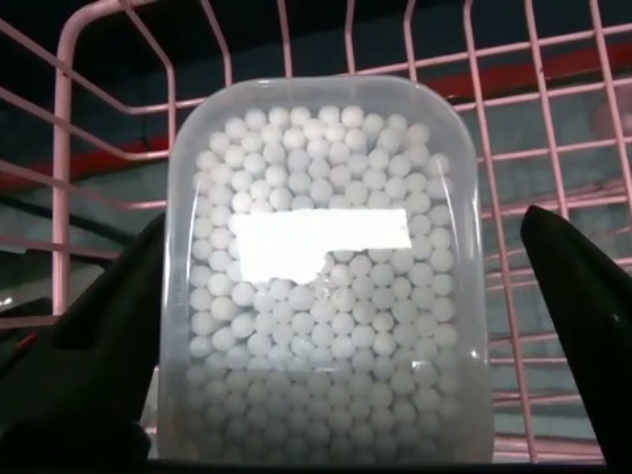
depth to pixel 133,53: 0.699 meters
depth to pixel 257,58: 0.736 meters
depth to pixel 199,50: 0.735 meters
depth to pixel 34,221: 0.895 meters
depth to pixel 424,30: 0.659 meters
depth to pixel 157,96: 0.768 meters
